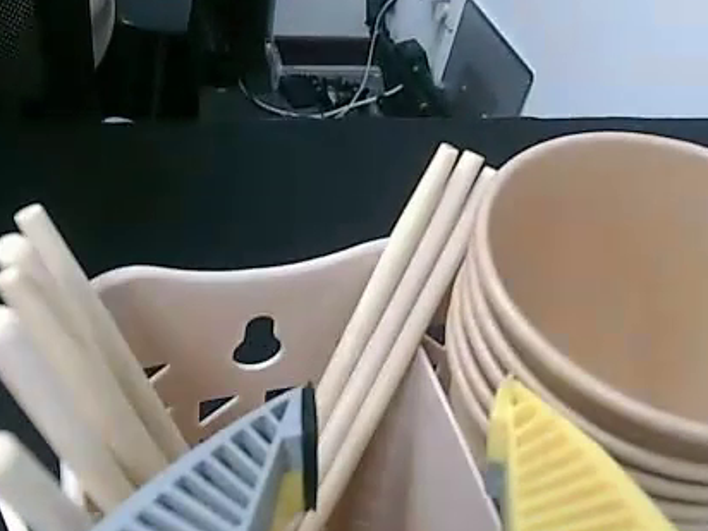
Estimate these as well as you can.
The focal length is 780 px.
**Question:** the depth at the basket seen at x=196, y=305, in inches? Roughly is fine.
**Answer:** Its depth is about 6 in.

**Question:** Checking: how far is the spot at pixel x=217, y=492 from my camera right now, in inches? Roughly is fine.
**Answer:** I'd say 4 in.

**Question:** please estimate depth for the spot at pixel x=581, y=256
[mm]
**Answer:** It's roughly 182 mm from the lens.

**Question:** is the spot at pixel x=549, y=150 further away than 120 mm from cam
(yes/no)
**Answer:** yes

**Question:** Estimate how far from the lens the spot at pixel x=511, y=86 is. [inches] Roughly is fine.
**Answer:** 45 in or so.

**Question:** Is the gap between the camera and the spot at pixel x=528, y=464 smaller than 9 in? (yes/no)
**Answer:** yes

